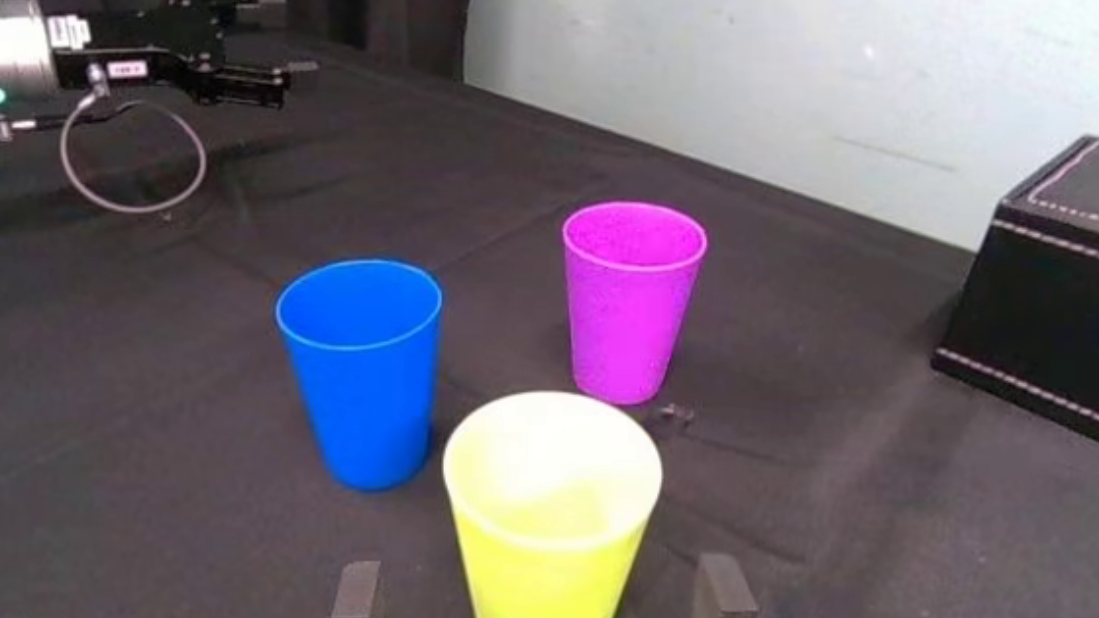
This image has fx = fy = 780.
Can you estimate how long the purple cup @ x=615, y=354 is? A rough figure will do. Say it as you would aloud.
Ninety-six millimetres.
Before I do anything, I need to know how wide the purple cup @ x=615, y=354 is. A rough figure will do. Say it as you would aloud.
Fifty-three millimetres.
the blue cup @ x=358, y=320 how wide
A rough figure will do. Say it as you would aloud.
Fifty-four millimetres.
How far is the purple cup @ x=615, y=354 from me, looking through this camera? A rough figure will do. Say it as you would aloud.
Three hundred fifty-three millimetres.
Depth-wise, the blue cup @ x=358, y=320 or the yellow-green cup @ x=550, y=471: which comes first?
The yellow-green cup.
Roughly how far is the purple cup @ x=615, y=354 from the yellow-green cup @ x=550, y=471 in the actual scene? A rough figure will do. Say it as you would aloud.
One hundred six millimetres.
